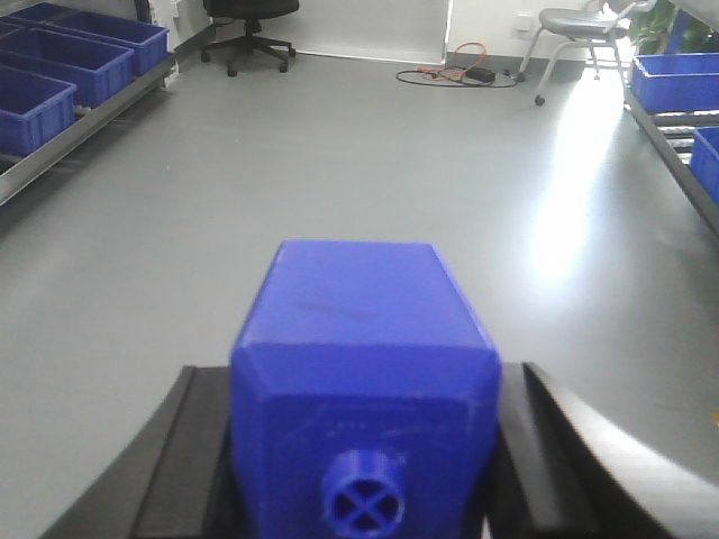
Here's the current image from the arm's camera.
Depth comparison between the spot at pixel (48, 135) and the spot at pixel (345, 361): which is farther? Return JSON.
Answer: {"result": "spot at pixel (48, 135)"}
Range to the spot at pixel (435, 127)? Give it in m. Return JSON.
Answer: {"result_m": 2.86}
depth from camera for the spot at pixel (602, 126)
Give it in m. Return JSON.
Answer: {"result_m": 2.95}
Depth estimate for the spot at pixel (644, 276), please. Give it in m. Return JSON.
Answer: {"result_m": 1.87}
